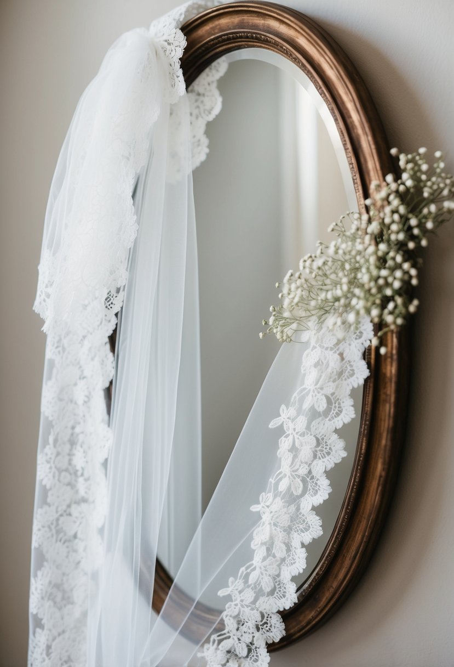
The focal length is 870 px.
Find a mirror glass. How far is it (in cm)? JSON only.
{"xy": [254, 249], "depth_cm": 99.9}
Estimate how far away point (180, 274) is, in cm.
103.3
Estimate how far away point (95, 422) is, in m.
1.115
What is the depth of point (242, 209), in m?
1.011
